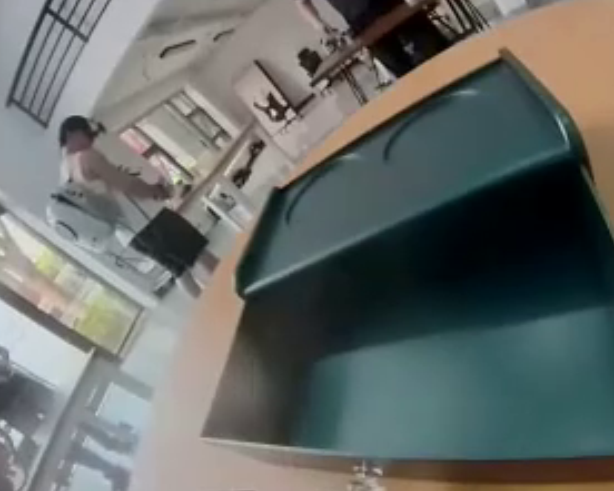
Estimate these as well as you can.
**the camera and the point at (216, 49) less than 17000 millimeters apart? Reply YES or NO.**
YES

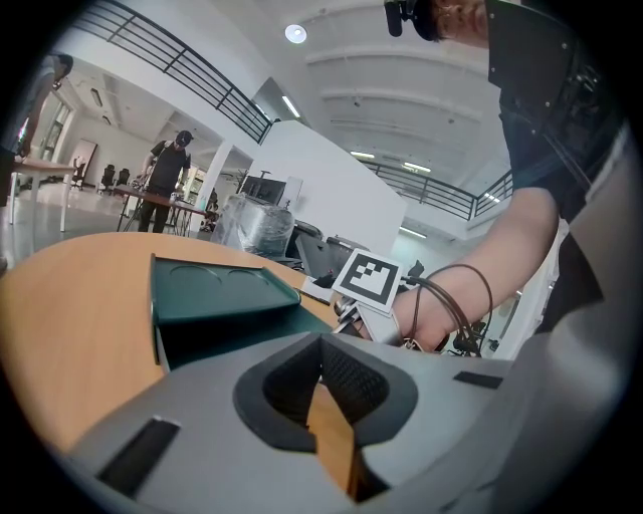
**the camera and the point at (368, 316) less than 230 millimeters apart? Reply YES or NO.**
YES

